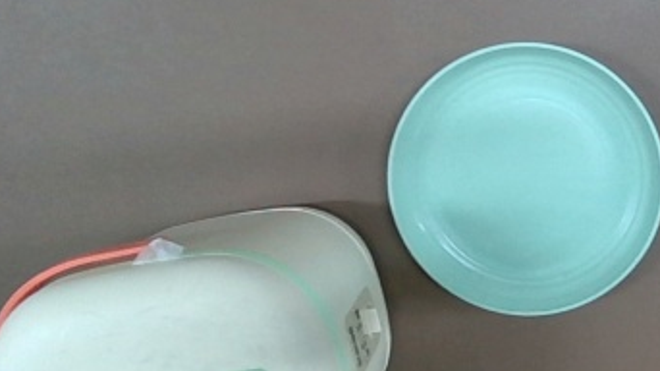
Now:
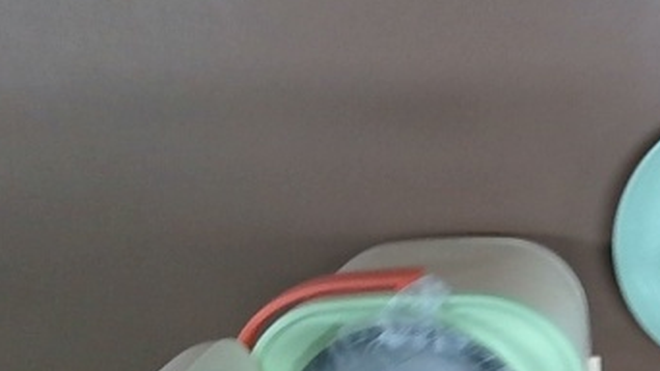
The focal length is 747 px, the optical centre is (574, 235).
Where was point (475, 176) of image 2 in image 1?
[255, 152]
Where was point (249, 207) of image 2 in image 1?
[43, 207]
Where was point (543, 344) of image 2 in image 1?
[265, 290]
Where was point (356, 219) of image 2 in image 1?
[148, 206]
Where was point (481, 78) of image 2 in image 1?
[244, 56]
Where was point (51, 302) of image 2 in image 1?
out of view
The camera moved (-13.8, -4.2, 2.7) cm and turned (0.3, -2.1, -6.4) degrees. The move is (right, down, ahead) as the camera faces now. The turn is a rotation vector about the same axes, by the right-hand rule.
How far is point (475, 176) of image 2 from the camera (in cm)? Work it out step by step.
Match in image 1: (255, 152)
Lens distortion: small
With the camera's turn undone = (255, 152) rotated by (-0.3, 2.1, 6.4) degrees = (298, 124)
Shift in x = 298 - 475 = -177 px
Pixels from centre = 298 - 574 = -276 px
Depth = (focal length * move right - pixels from centre * move ahead) / shift = (747 * (-13.8) - (-276) * 2.7) / (-177) = (-10308.6 - (-745.2)) / (-177) = -9563.4 / (-177) = 54.0 cm
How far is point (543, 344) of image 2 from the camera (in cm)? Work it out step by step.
Match in image 1: (265, 290)
Lens distortion: small
With the camera's turn undone = (265, 290) rotated by (-0.3, 2.1, 6.4) degrees = (292, 260)
Shift in x = 292 - 543 = -251 px
Pixels from centre = 292 - 574 = -282 px
Depth = (focal length * move right - pixels from centre * move ahead) / shift = (747 * (-13.8) - (-282) * 2.7) / (-251) = (-10308.6 - (-761.4)) / (-251) = -9547.2 / (-251) = 38.0 cm
